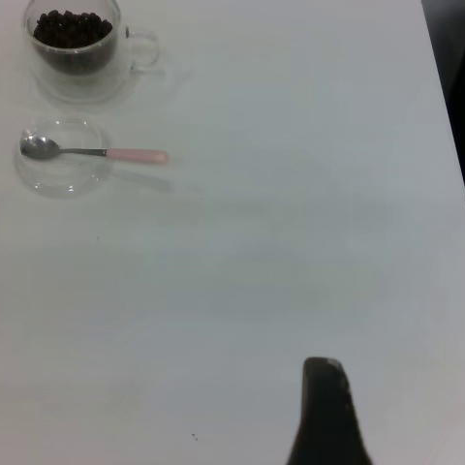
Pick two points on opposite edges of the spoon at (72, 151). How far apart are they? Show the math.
True span ≈ 13.5 cm
Edge pixels: (19, 145), (164, 163)
Apparent span = √((164 - 19)² + (163 - 145)²) = 146 px
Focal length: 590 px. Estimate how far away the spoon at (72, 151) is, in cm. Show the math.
Depth = focal length · true span / apparent span = 590 · 13.5 / 146 = 54.6 cm
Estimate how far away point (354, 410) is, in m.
0.447
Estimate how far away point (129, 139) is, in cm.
56.3
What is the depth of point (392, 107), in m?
0.601
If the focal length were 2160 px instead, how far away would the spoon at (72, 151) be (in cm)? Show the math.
Depth = focal length · true span / apparent span = 2160 · 13.5 / 146 = 199.7 cm
